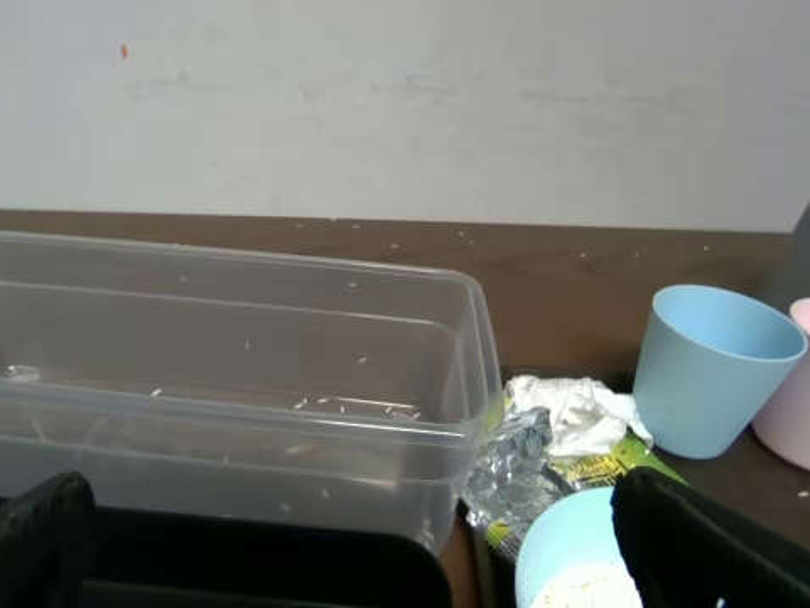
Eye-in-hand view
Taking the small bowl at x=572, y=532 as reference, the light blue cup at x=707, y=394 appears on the right side in the photo.
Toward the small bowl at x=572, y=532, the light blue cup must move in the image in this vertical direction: down.
